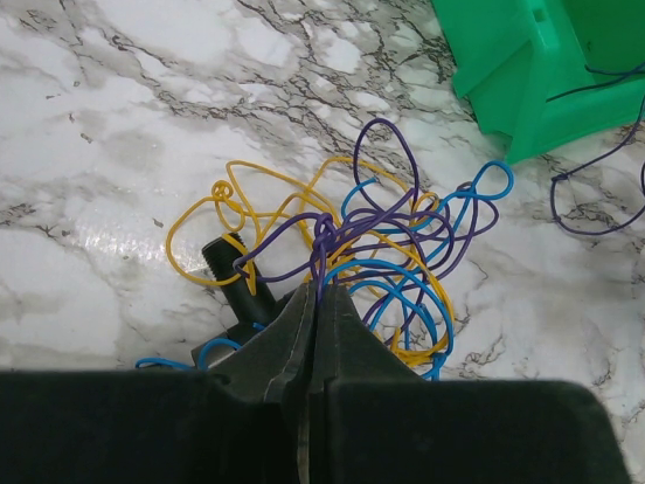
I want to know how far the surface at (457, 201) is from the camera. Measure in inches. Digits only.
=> 10.5
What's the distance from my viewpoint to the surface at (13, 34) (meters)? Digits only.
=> 0.228
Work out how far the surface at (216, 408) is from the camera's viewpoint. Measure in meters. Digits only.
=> 0.040
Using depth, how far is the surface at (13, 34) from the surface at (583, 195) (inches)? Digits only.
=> 13.1
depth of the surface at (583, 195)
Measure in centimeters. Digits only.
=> 28.8
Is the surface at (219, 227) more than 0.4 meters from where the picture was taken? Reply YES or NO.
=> NO
